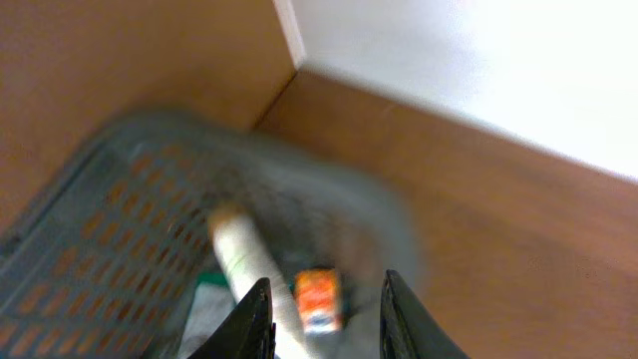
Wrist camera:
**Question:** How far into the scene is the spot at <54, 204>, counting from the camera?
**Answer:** about 267 mm

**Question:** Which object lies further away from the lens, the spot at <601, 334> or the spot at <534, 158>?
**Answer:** the spot at <534, 158>

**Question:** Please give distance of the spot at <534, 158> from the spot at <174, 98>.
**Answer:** about 554 mm

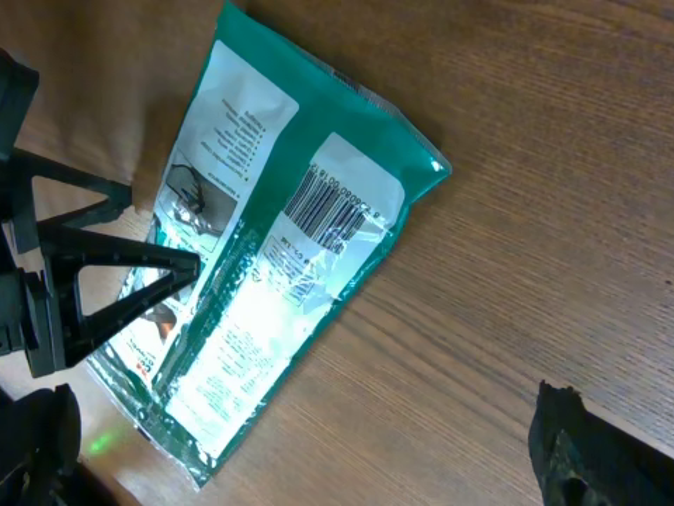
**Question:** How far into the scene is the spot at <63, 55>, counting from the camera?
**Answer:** about 300 mm

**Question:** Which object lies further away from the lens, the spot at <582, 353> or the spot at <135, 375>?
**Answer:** the spot at <135, 375>

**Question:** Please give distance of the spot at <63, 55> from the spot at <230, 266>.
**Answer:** about 200 mm

